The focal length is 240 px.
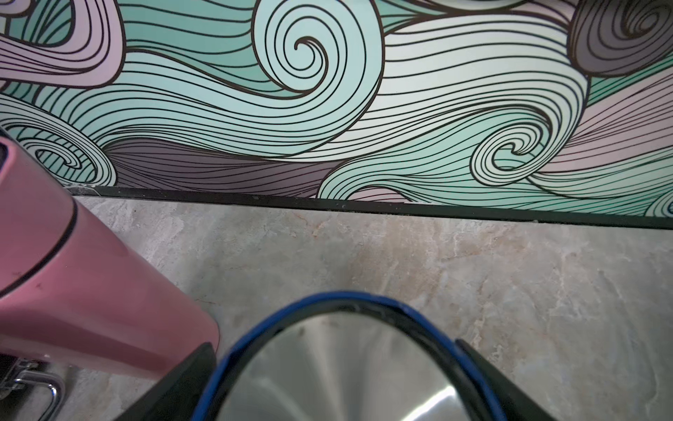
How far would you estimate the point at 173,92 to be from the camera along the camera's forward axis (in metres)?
0.288

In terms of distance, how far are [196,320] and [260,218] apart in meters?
0.167

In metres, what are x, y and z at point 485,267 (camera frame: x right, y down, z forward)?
(0.206, 0.067, 0.316)

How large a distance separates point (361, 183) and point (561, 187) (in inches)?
12.22

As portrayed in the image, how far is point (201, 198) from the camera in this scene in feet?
1.288

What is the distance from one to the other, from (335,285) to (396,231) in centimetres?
12.0

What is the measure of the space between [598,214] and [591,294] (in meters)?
0.178

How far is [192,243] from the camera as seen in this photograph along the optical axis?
32.9 cm

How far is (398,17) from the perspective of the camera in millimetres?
227

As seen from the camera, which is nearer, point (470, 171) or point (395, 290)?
point (395, 290)

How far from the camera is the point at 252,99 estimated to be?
29.0 centimetres

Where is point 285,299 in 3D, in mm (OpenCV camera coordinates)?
(-57, 96, 285)

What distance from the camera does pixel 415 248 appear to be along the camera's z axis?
1.085ft

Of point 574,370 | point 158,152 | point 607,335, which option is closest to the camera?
point 574,370

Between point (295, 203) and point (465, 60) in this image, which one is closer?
point (465, 60)

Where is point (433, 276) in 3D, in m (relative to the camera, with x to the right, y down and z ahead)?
(0.131, 0.075, 0.307)

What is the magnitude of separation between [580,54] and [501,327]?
0.283 meters

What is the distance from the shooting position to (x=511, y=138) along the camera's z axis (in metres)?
0.312

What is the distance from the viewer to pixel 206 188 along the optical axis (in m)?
0.399

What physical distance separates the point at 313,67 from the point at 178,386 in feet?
0.917

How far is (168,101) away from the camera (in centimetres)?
29.5

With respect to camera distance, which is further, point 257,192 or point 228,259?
point 257,192

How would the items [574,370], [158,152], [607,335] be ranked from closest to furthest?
[574,370]
[607,335]
[158,152]
